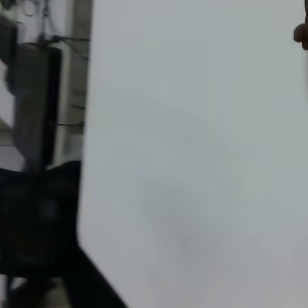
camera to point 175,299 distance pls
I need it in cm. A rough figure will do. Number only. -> 56
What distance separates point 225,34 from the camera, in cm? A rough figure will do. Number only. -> 48
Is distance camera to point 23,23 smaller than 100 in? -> yep
